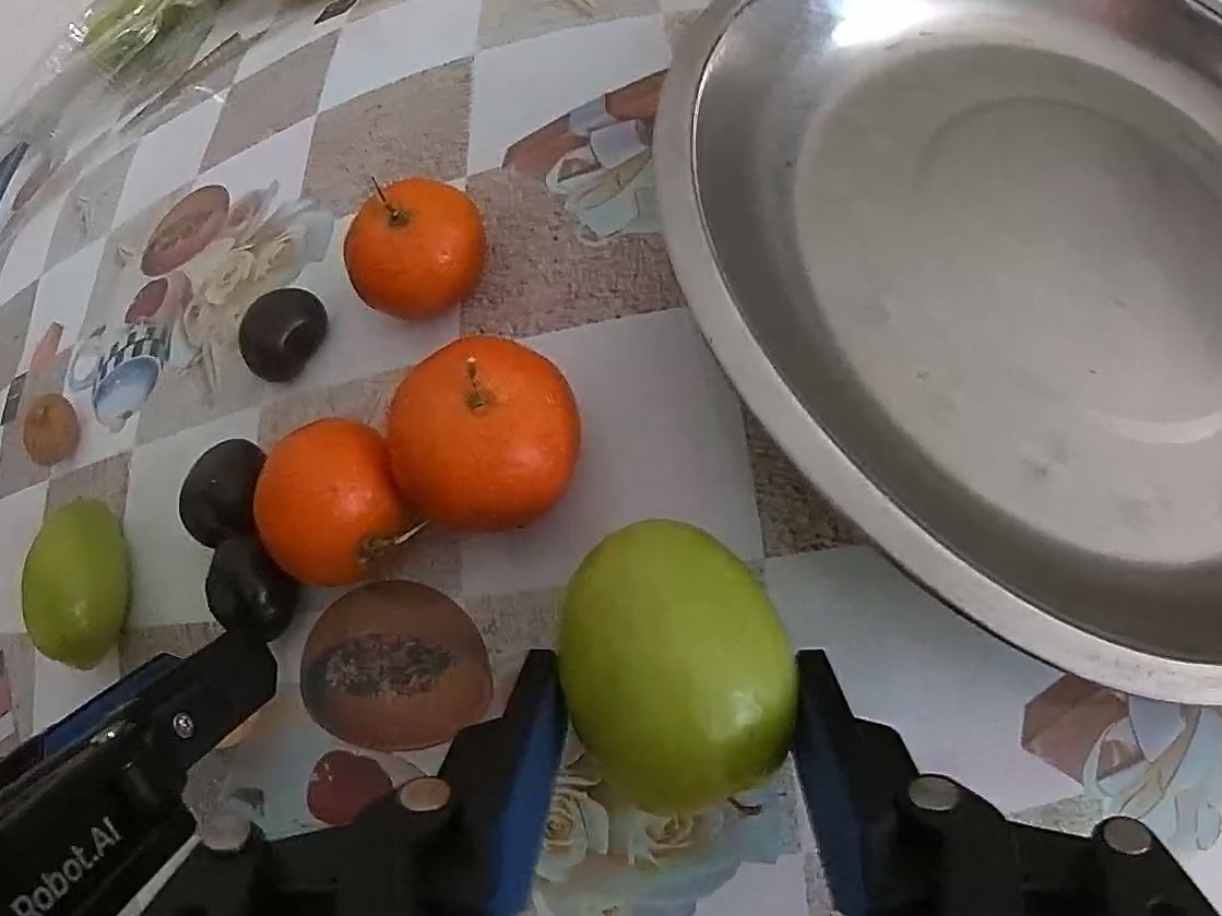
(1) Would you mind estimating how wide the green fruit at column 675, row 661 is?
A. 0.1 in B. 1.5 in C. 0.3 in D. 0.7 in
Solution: B.
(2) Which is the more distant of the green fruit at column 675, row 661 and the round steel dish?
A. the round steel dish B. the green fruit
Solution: A.
